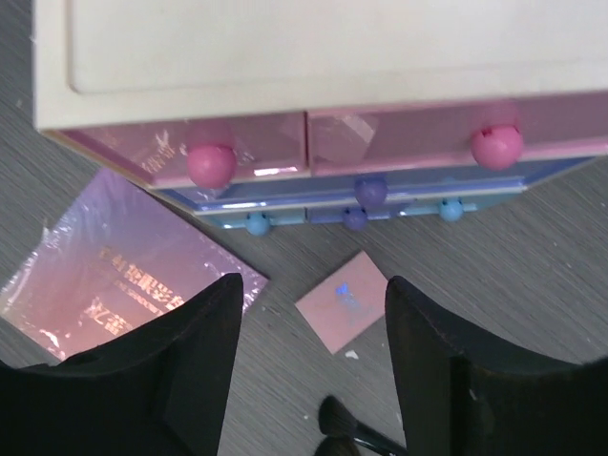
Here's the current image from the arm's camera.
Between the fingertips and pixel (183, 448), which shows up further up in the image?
the fingertips

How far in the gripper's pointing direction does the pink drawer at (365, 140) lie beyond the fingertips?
around 4.4 cm

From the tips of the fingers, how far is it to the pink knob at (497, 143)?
around 8.7 cm

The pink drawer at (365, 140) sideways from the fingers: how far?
right by 2.0 cm

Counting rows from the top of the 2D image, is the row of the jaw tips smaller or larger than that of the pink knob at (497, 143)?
larger

